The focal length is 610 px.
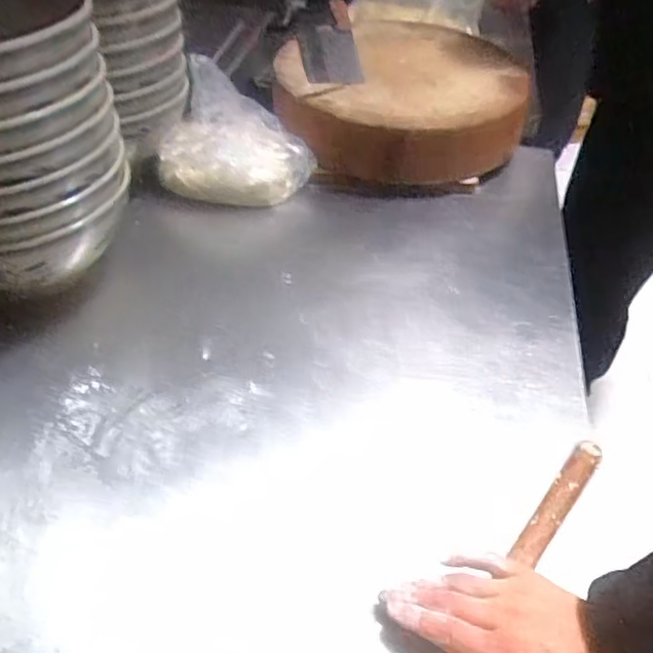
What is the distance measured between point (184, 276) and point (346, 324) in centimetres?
22.3

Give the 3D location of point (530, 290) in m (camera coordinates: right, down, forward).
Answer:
(0.261, -0.047, 0.779)

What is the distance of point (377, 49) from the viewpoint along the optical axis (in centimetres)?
104.0

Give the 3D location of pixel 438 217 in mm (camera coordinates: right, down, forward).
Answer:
(165, -160, 893)

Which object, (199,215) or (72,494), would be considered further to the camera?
(199,215)

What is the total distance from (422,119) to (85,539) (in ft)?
2.325

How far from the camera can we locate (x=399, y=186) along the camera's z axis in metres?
0.898

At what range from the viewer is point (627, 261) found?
123.7 centimetres

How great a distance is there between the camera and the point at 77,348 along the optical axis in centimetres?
67.0

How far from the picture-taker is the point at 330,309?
0.729 m

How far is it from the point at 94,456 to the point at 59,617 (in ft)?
0.493

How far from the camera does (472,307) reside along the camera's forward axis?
75.1 centimetres

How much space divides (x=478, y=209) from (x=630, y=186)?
428mm

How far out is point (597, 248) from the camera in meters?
1.221

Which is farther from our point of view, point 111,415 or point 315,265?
point 315,265

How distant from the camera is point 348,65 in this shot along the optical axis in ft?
3.403

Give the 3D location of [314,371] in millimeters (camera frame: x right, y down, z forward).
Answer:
(-13, 49, 668)

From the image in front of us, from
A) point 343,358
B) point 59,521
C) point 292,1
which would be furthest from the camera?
point 292,1

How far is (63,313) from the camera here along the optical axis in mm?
703

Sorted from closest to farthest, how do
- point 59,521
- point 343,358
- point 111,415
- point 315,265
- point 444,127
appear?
1. point 59,521
2. point 111,415
3. point 343,358
4. point 315,265
5. point 444,127

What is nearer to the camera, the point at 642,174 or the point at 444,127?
the point at 444,127

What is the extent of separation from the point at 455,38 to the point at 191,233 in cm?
60.1
